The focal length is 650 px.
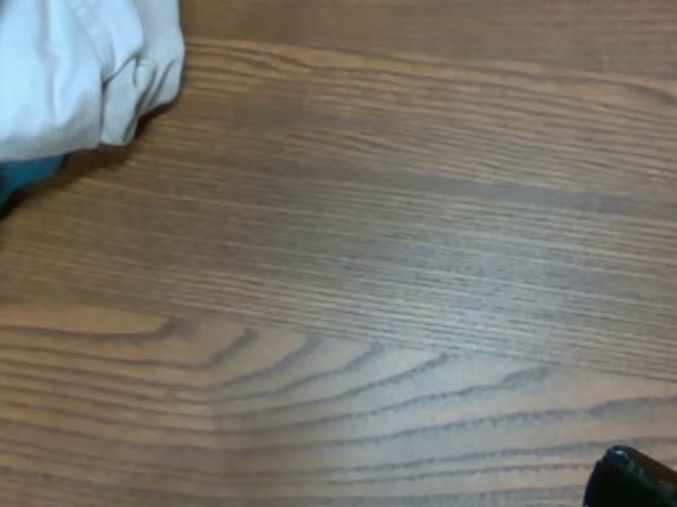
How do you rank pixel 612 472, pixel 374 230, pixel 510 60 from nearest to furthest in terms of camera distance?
pixel 612 472 → pixel 374 230 → pixel 510 60

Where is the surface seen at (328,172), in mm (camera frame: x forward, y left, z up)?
(341, 6, 43)

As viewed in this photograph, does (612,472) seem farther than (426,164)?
No

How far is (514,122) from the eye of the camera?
0.353 m

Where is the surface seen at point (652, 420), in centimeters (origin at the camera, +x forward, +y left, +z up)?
(31.2, -14.4, -7.7)

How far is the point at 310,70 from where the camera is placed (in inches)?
14.10

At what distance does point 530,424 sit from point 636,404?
51 mm

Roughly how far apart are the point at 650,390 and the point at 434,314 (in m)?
0.105

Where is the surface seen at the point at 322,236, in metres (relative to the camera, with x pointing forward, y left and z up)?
(0.331, 0.009, 0.009)

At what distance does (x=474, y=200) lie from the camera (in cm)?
33.9

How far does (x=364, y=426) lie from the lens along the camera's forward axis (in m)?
0.306

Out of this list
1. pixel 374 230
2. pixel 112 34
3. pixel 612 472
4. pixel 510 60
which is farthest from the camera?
pixel 510 60

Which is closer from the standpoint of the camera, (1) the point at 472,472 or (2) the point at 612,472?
(2) the point at 612,472

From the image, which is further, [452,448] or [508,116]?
[508,116]

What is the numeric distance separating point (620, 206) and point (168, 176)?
0.233 m

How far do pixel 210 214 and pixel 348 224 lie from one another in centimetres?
7.1

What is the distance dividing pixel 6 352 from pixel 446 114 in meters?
0.257

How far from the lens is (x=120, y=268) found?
0.323m

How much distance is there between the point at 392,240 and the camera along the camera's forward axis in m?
0.332

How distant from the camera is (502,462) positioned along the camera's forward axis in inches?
11.95

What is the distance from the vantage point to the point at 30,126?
276mm

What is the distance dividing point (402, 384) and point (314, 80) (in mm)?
169

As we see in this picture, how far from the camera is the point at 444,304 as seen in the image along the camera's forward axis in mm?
323
